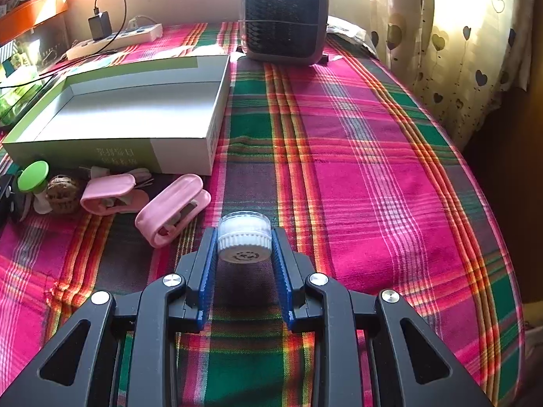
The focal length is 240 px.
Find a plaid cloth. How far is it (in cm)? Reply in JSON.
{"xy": [360, 165], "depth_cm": 17.6}
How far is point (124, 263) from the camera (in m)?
0.126
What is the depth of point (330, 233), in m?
0.139
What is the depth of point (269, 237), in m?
0.111
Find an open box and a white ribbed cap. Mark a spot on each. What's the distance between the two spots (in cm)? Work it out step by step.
Open box: pixel (150, 150), depth ≈ 15.5 cm
White ribbed cap: pixel (244, 235), depth ≈ 10.6 cm
Offset across the image ≈ 7.7 cm
Depth offset = 15.5 - 10.6 = 4.9 cm
Total distance = √(offset across the image² + depth offset²) = √(7.7² + 4.9²) = 9.1 cm
